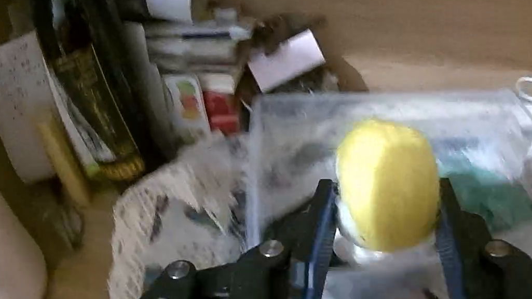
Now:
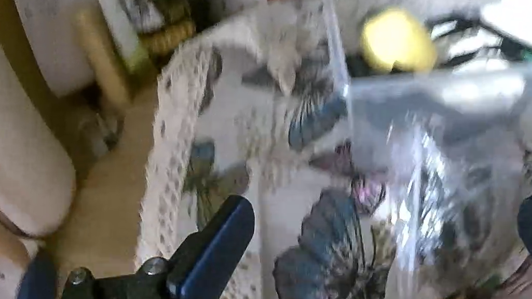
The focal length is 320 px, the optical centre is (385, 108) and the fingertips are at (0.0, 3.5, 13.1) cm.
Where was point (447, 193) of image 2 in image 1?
out of view
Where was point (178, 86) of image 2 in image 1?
[131, 214]
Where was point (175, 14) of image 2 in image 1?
[125, 150]
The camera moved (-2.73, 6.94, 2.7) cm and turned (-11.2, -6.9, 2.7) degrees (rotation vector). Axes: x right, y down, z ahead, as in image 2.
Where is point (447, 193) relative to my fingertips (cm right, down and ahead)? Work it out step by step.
Match in image 1: out of view, so can't triangulate
Depth ≈ 11.5 cm
Right of the camera ≈ 2.3 cm
Down from the camera ≈ 3.2 cm
Offset = (right, down, depth) − fingertips = (2.3, 3.2, 11.5) − (0.0, 3.5, 13.1) = (2.3, -0.3, -1.6) cm
Would the fingertips close on that exact spot? maybe
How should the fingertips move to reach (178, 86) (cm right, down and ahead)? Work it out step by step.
Match in image 1: (131, 214)
Lens distortion: too large to triangulate
Depth ≈ 19.5 cm
Right of the camera ≈ -14.9 cm
Down from the camera ≈ -1.6 cm
Offset = (right, down, depth) − fingertips = (-14.9, -1.6, 19.5) − (0.0, 3.5, 13.1) = (-14.9, -5.1, 6.4) cm
Would the fingertips close on that exact spot? no
